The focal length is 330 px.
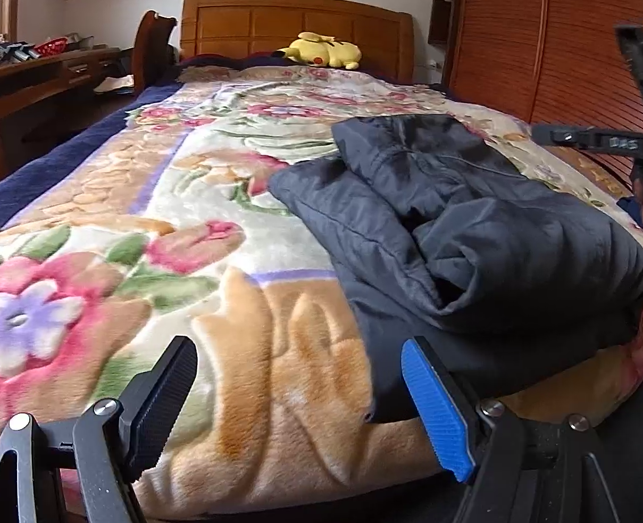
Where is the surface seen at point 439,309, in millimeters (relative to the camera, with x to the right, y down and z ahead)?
(50, 20, 132)

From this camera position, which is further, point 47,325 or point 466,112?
point 466,112

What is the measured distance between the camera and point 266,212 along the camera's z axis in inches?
12.41

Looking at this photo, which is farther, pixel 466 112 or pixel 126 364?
pixel 466 112

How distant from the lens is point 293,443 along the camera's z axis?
0.449 ft

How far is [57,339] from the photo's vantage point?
0.148 metres

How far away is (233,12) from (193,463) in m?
2.025

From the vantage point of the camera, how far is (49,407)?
4.55 inches

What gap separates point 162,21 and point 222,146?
1.062 meters

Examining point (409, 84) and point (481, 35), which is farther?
point (409, 84)

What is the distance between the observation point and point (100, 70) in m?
1.225

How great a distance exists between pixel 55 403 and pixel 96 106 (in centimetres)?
150.2

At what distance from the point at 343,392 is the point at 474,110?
4.209 ft

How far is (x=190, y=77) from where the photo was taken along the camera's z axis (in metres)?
1.233

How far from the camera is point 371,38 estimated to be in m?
1.689

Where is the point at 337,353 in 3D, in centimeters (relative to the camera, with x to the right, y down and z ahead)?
(0.9, 4.9, 17.1)

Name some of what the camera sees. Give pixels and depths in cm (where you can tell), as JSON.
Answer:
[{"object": "headboard", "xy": [295, 23], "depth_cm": 154.4}, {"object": "floral blanket", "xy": [105, 241], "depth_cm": 23.9}, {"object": "folded dark jacket", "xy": [466, 230]}, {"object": "slatted wardrobe", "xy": [572, 18]}, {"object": "yellow plush", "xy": [322, 49], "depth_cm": 152.9}]

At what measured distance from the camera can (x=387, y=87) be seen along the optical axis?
57.30 inches
